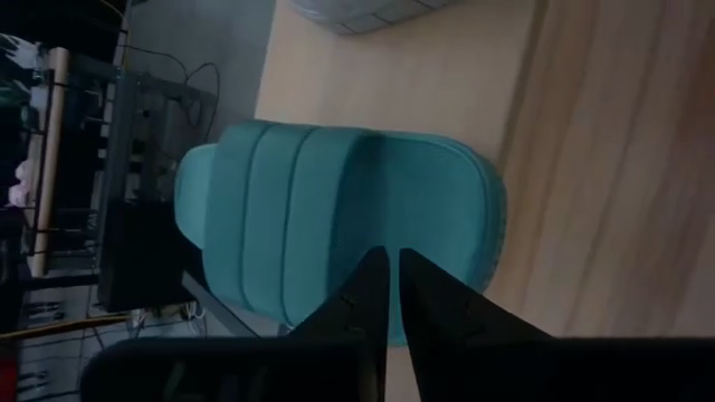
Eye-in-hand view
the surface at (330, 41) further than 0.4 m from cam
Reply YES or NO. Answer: NO
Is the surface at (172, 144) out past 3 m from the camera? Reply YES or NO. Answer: NO
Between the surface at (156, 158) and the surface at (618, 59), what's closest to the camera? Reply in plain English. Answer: Of the surface at (618, 59) and the surface at (156, 158), the one nearer the lens is the surface at (618, 59).
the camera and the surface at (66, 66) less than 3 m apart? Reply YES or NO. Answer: YES
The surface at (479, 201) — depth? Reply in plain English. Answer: The distance from the camera to the surface at (479, 201) is 0.14 m.
